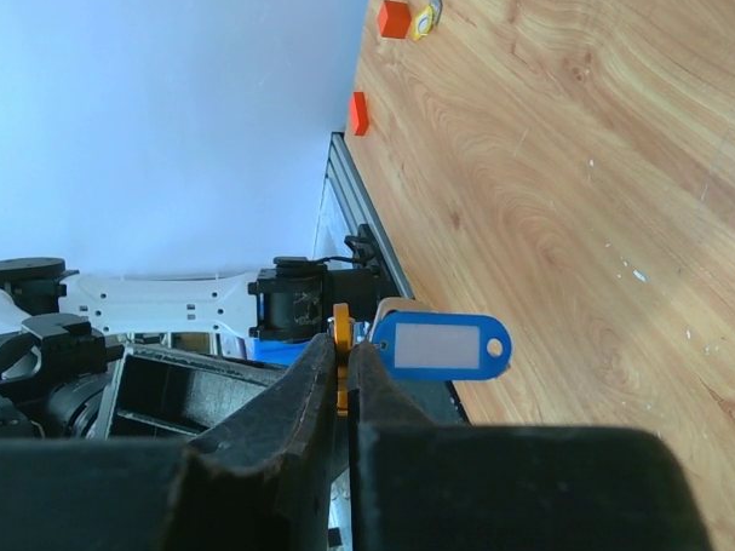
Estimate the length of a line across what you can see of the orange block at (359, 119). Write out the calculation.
Actual size ≈ 5.6 cm
Edge pixels: (359, 92), (359, 135)
Apparent size = 135 - 92 = 43 px
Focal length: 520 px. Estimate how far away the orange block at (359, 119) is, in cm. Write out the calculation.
Depth = focal length * actual size / apparent size = 520 * 5.6 / 43 = 67.7 cm
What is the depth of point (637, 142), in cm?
25.9
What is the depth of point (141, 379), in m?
0.195
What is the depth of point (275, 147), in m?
0.790
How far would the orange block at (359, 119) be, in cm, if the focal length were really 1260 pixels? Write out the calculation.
Depth = focal length * actual size / apparent size = 1260 * 5.6 / 43 = 164.1 cm
